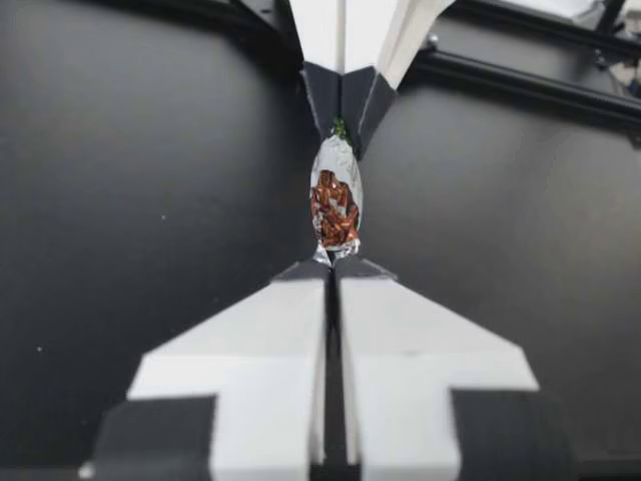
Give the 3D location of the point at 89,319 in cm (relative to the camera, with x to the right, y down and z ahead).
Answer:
(-13.2, 4.3, 33.8)

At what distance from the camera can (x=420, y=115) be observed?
1.826ft

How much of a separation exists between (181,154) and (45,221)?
0.107 metres

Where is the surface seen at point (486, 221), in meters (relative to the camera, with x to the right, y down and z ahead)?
(0.107, -0.011, 0.470)

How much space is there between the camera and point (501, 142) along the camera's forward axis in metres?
0.553

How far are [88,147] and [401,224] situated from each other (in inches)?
8.64

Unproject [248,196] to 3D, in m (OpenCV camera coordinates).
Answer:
(-0.062, -0.028, 0.433)

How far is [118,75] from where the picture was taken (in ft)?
1.642

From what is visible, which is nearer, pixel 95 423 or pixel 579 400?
pixel 95 423

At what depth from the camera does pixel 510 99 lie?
2.012 ft

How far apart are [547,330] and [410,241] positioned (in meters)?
0.106

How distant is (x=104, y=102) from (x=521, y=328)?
33.6cm

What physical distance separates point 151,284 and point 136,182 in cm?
8.8

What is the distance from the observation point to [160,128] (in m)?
0.464

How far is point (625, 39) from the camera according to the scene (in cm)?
75.7

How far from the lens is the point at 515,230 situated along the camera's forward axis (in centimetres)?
47.0

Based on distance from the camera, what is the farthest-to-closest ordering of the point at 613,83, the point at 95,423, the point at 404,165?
the point at 613,83 → the point at 404,165 → the point at 95,423

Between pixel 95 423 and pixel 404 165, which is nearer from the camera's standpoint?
pixel 95 423

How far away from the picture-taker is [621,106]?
63.6cm

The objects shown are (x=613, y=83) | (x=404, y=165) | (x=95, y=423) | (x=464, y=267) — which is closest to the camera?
(x=95, y=423)

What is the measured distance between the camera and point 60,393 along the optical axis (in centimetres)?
30.5

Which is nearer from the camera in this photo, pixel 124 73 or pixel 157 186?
pixel 157 186

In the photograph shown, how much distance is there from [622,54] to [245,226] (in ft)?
1.865
